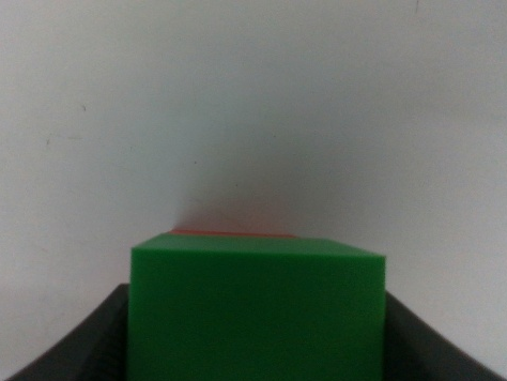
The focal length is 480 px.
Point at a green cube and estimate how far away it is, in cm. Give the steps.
Location: (257, 314)
Endpoints: (129, 309), (383, 309)
Size in pixels = 383 - 129 = 254 px
True size: about 5.3 cm
Depth = focal length * true size / size in pixels = 480 * 5.3 / 254 = 10.0 cm
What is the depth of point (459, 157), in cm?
20.0
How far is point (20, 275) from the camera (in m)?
0.19
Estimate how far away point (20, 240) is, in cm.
19.2
